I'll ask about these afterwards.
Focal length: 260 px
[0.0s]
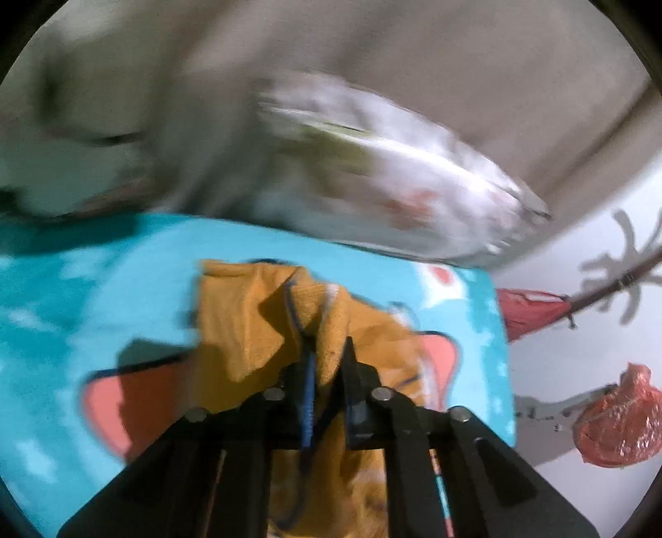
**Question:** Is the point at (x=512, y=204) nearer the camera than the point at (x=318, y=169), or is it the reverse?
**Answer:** point at (x=318, y=169)

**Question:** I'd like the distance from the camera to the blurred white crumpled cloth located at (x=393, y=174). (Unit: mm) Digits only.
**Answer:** 221

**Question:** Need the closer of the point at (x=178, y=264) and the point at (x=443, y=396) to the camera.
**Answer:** point at (x=178, y=264)

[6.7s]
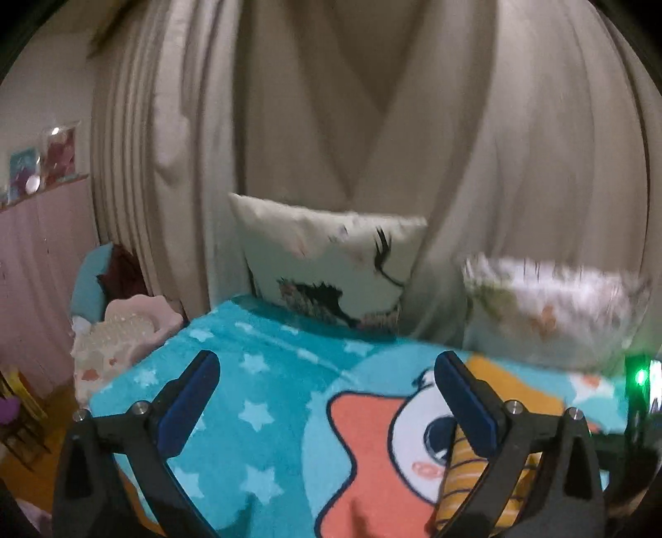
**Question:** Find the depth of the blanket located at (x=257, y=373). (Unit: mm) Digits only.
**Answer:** 407

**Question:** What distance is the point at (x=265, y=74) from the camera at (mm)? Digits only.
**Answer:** 400

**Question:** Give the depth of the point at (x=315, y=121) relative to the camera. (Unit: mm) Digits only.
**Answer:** 411

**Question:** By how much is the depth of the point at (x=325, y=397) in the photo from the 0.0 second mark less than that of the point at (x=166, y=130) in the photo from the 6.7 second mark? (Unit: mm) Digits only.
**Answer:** 450

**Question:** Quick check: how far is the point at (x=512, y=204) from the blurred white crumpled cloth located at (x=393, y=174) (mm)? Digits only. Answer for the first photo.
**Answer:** 241

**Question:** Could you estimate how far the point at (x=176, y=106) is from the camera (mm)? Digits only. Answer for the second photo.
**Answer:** 514

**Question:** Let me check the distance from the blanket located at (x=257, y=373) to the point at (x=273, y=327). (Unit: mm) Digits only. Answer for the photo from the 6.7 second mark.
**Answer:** 136

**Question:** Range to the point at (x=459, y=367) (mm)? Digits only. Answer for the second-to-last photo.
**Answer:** 379

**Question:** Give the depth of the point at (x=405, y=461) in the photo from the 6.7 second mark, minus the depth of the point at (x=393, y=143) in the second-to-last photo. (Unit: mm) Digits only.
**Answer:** 52

